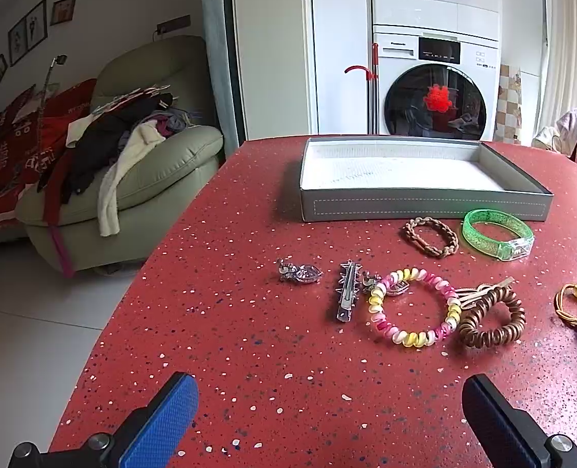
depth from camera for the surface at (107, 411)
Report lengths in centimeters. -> 15.5 centimeters.
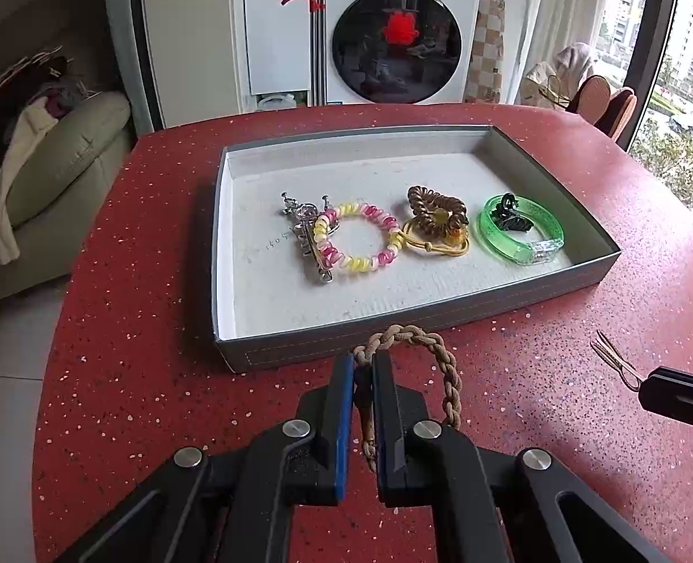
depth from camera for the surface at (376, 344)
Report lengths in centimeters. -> 13.1 centimeters.
